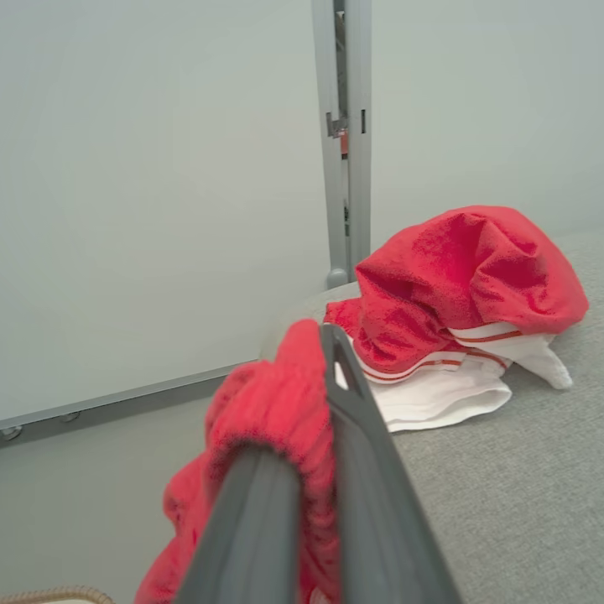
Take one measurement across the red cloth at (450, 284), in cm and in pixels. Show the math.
Actual span ≈ 19.1 cm
Endpoints: (325, 315), (564, 257)
Apparent span = √((564 - 325)² + (315 - 257)²) = 246 px
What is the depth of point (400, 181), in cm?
70.3
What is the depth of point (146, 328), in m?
0.707
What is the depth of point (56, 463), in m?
0.719
